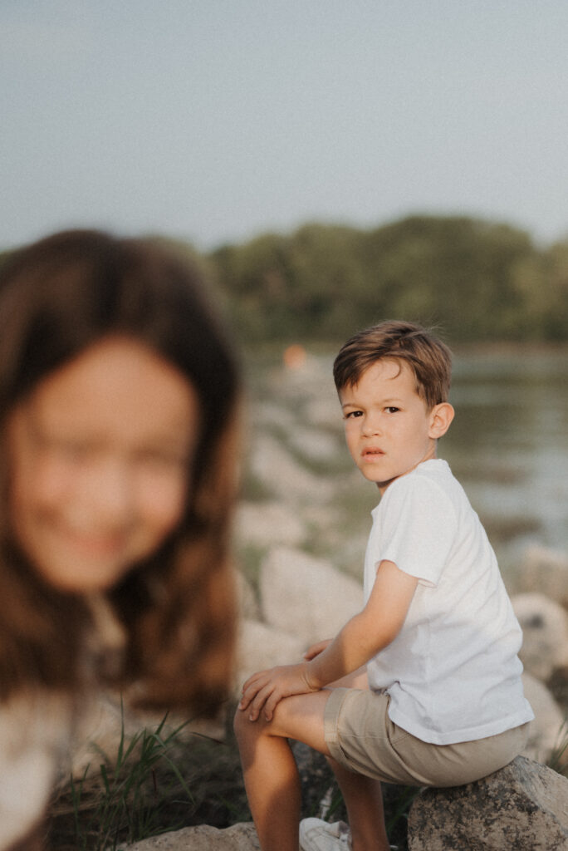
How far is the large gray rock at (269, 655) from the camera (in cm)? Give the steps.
Endpoints: (236, 696), (300, 640)
Real size ≈ 31.4 cm
Apparent size = √((300 − 236)² + (696 − 640)²) = 85 px
Focal length ≈ 790 px
Depth = focal length × real size ÷ apparent size = 790 × 31.4 ÷ 85 = 291.8 cm
